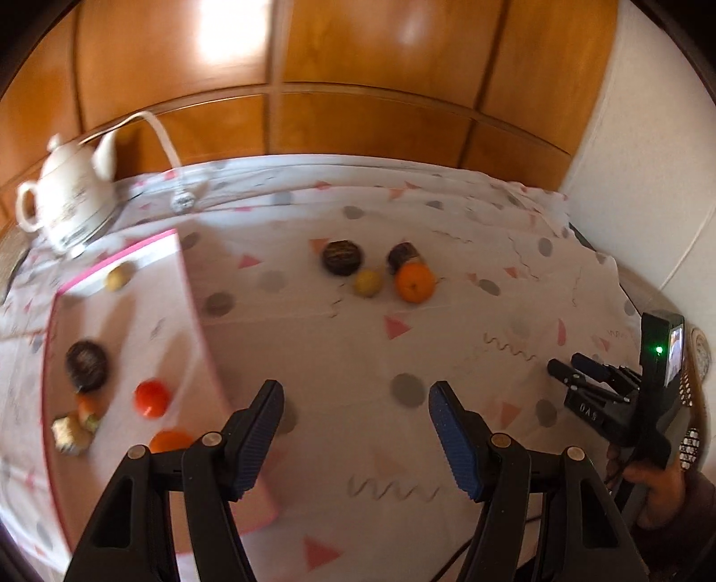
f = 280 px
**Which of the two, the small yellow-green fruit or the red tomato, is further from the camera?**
small yellow-green fruit

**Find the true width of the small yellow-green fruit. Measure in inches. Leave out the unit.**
1.1

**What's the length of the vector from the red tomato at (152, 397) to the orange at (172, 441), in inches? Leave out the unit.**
1.8

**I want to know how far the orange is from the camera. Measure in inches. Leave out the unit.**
4.9

